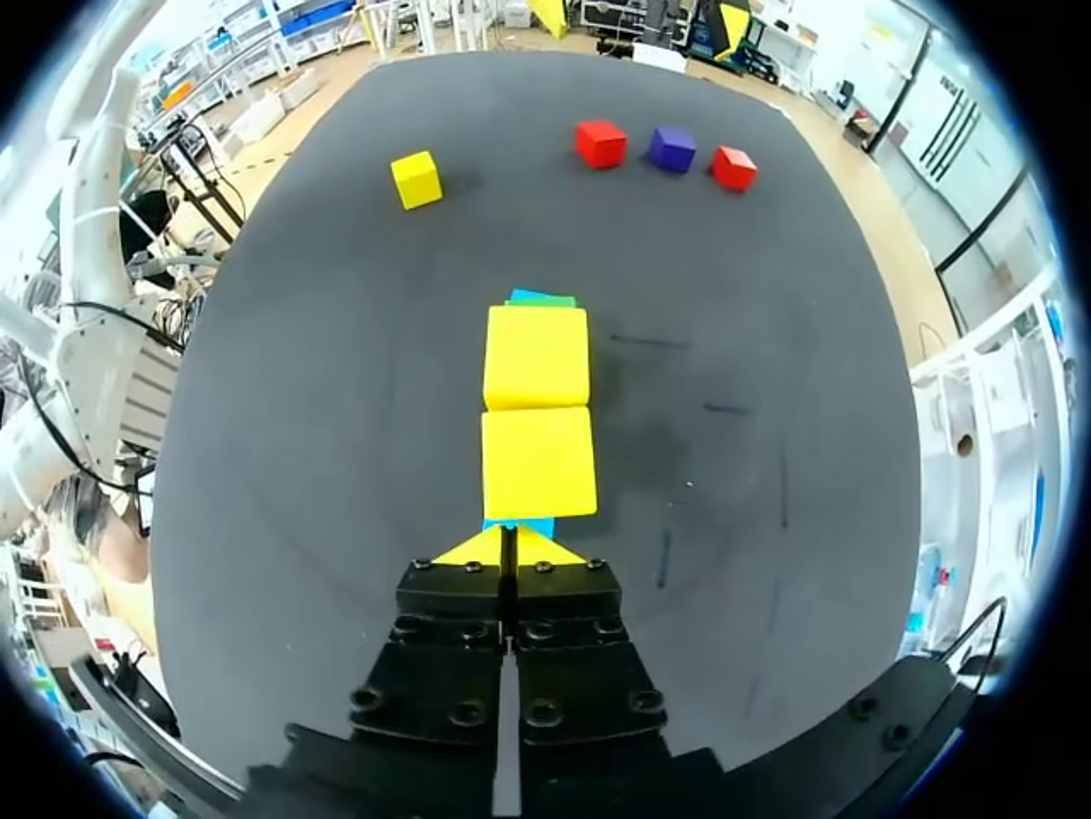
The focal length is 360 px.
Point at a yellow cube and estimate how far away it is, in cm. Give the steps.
Location: (536, 451)
Edges: (483, 466), (594, 461)
Span in pixels = sqrt((594 - 483)^2 + (466 - 461)^2) = 111 px
Actual span ≈ 3.0 cm
Depth = focal length * actual span / span in pixels = 360 * 3.0 / 111 = 9.7 cm
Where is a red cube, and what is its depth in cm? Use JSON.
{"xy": [600, 140], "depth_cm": 22.4}
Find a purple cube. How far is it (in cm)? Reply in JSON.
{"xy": [672, 152], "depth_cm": 23.4}
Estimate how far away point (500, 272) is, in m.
0.22
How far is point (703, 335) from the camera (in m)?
0.20
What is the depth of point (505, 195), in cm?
24.0
